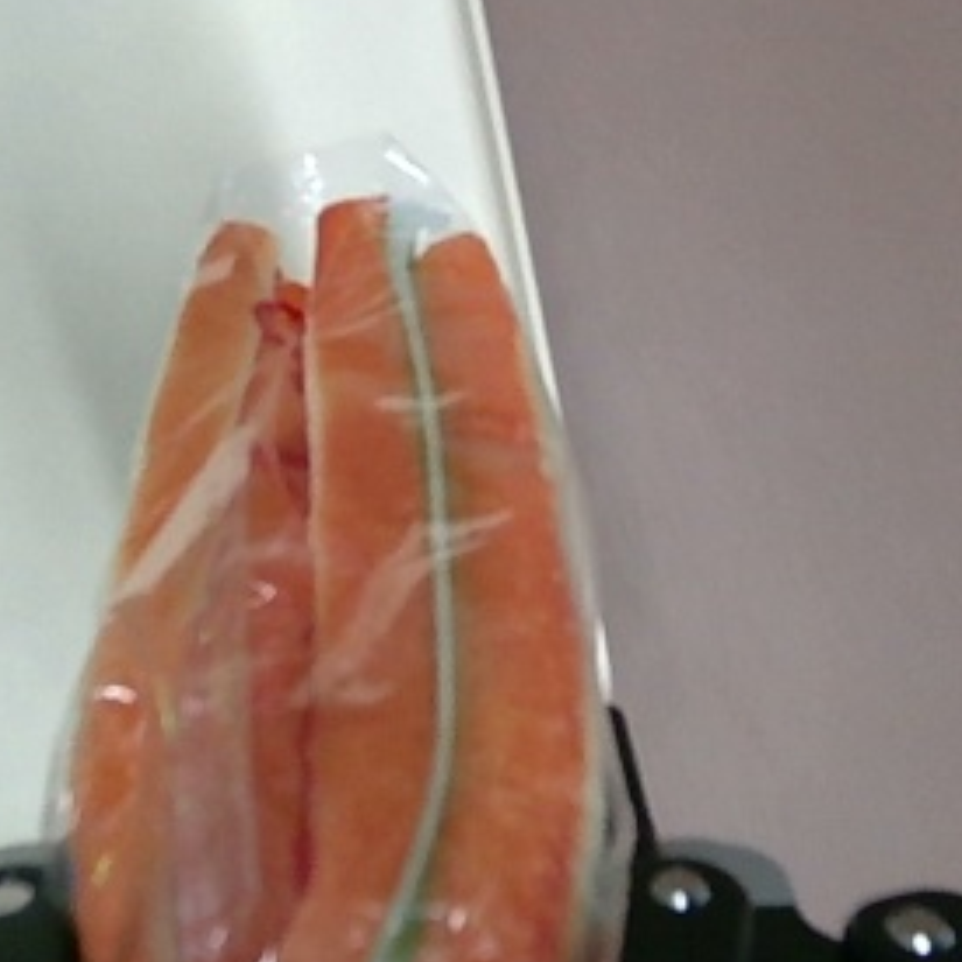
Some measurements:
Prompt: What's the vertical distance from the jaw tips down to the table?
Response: 242 millimetres

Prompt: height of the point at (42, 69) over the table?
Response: 0 millimetres

